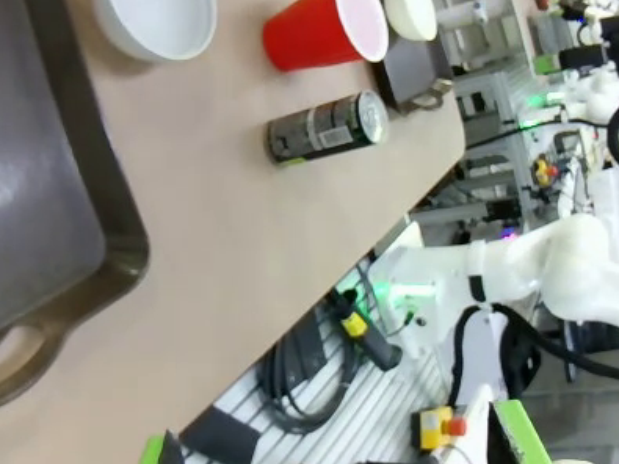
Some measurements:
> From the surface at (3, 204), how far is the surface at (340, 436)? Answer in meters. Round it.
0.69 meters
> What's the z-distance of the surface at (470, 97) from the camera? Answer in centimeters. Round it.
242 centimeters
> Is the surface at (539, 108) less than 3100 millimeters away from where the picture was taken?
Yes
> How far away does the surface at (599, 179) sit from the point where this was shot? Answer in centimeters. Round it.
227 centimeters
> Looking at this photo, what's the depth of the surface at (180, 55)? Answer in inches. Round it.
16 inches
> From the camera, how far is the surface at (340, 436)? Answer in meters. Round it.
0.87 meters
